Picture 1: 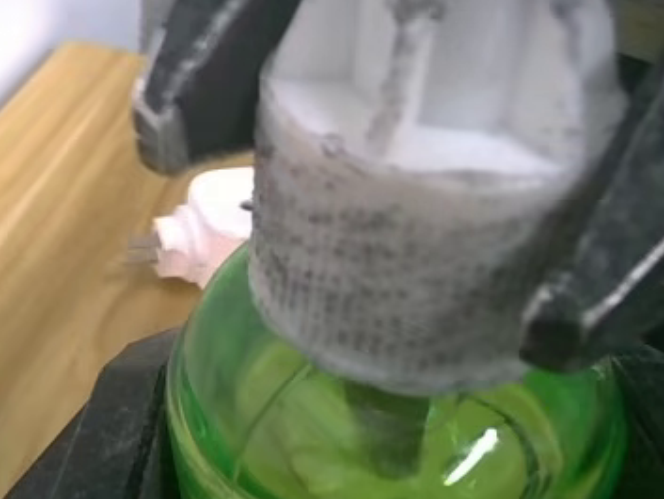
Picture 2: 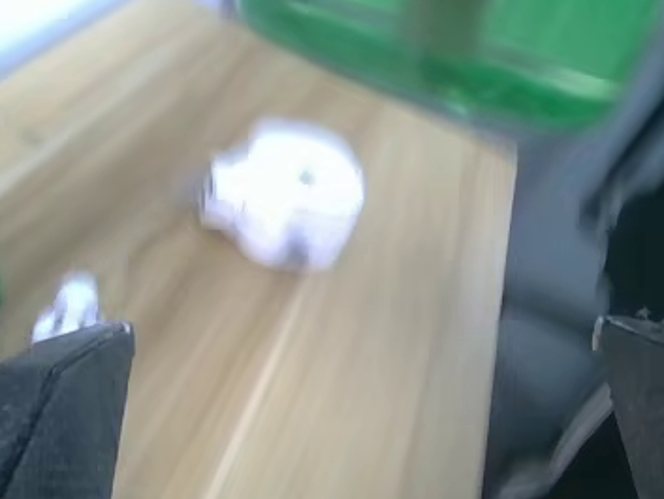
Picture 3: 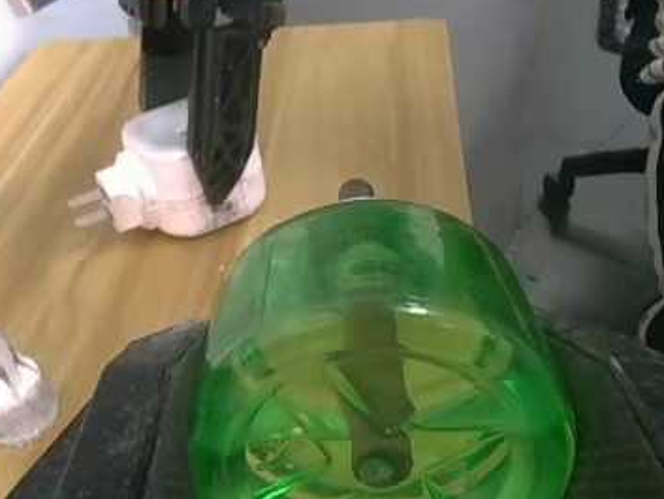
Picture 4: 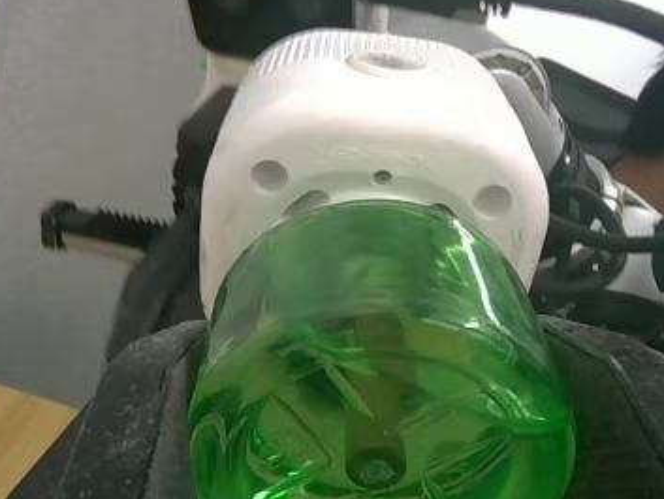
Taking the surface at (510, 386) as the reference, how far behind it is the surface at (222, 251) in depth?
The depth of the surface at (222, 251) exceeds that of the surface at (510, 386) by 45 mm.
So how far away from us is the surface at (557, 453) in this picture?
The camera is separated from the surface at (557, 453) by 80 mm.
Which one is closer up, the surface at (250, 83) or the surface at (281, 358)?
In the depth comparison of the surface at (250, 83) and the surface at (281, 358), the closer one is the surface at (281, 358).
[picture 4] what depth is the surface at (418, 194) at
From where the picture was taken, the surface at (418, 194) is about 115 mm away.
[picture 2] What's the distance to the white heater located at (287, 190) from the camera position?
Seen from the camera, the white heater located at (287, 190) lies at a depth of 339 mm.
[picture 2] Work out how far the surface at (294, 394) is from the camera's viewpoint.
The depth of the surface at (294, 394) is 312 mm.
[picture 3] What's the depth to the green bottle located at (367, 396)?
The camera's distance to the green bottle located at (367, 396) comes out to 81 mm.
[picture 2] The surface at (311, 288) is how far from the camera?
From where the picture was taken, the surface at (311, 288) is about 365 mm away.
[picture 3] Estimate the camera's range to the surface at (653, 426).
The z-distance from the camera to the surface at (653, 426) is 68 mm.
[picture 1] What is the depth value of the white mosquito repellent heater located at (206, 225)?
In camera coordinates, the white mosquito repellent heater located at (206, 225) has a depth of 334 mm.
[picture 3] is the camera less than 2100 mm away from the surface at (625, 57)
yes
